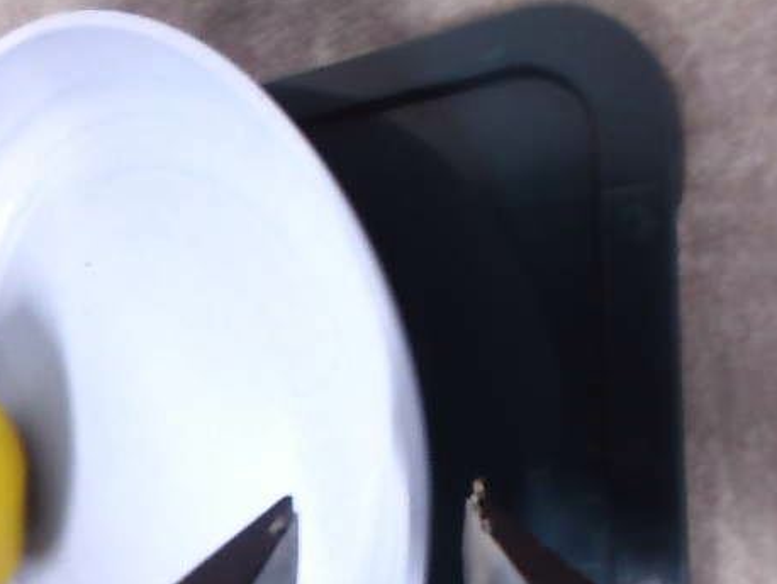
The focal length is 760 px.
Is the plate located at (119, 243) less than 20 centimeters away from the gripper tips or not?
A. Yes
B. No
A.

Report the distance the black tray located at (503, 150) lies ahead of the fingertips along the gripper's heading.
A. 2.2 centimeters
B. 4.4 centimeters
B.

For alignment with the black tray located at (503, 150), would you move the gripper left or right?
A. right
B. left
A.

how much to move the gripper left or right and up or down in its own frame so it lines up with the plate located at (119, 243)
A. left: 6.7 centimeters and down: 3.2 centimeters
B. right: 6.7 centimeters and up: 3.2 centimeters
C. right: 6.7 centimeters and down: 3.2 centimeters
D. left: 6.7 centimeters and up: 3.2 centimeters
D.

